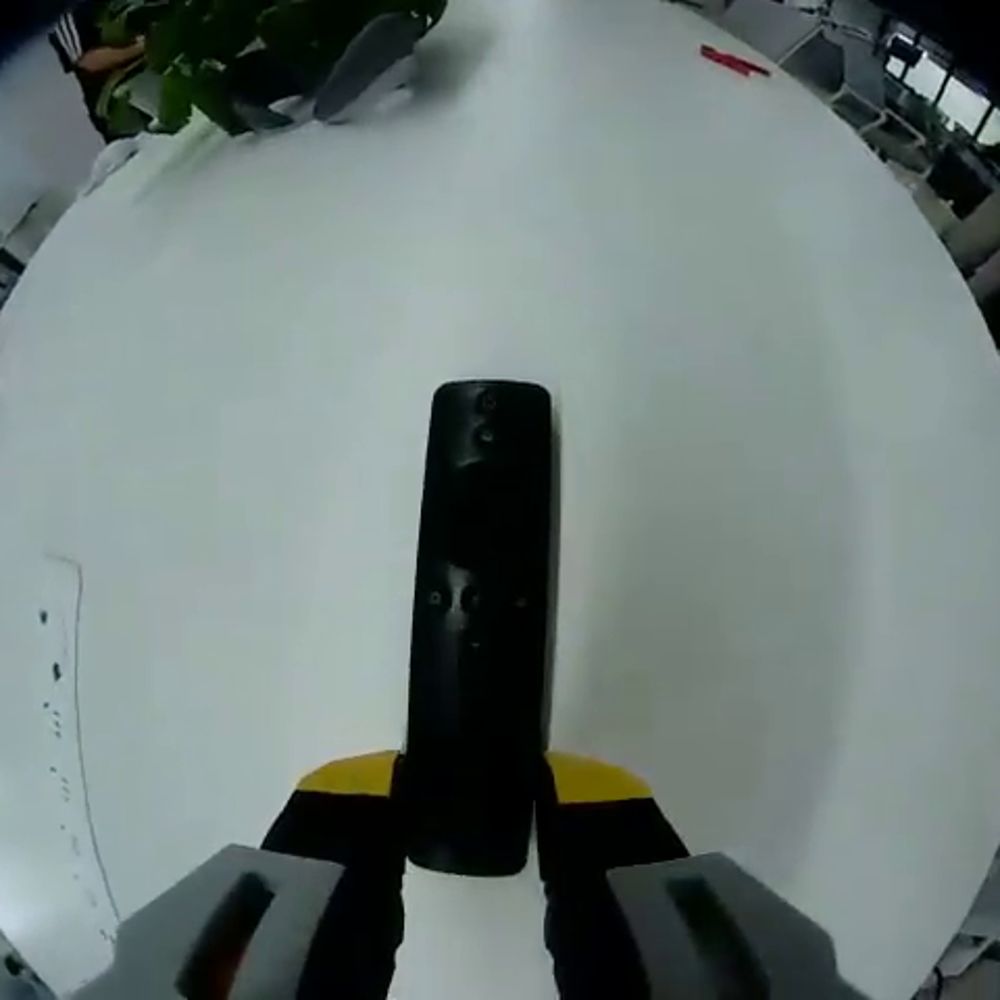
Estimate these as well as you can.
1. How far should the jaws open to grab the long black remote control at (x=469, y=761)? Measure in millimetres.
36 millimetres
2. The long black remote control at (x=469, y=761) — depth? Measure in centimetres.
10 centimetres
